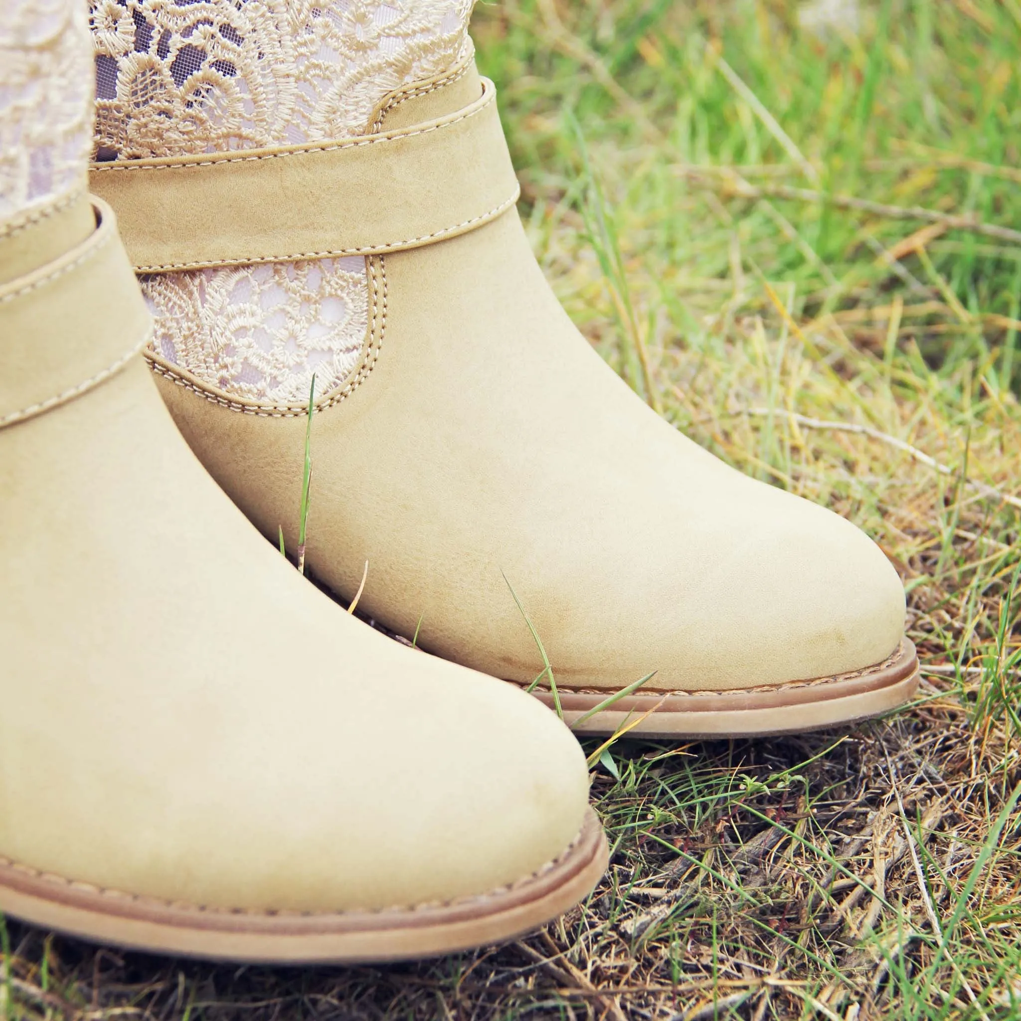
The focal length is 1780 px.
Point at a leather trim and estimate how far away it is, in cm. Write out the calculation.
Location: (316, 195)
Opposite edges: (120, 223), (513, 167)
Size in pixels = √((513 - 120)² + (223 - 167)²) = 397 px
Actual size ≈ 10.0 cm
Distance from the camera = focal length · actual size / size in pixels = 1780 · 10.0 / 397 = 44.8 cm
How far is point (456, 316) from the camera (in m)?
0.460
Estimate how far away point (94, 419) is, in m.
0.395
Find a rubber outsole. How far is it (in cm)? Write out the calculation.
Location: (750, 706)
Opposite edges: (566, 721), (915, 690)
Size in pixels = √((915 - 566)² + (721 - 690)²) = 350 px
Actual size ≈ 9.1 cm
Distance from the camera = focal length · actual size / size in pixels = 1780 · 9.1 / 350 = 46.3 cm
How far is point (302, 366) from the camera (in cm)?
46.1
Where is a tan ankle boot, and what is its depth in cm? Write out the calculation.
Location: (508, 450)
Opposite edges: (116, 162), (845, 720)
Size in pixels = √((845 - 116)² + (720 - 162)²) = 918 px
Actual size ≈ 23.8 cm
Distance from the camera = focal length · actual size / size in pixels = 1780 · 23.8 / 918 = 46.1 cm
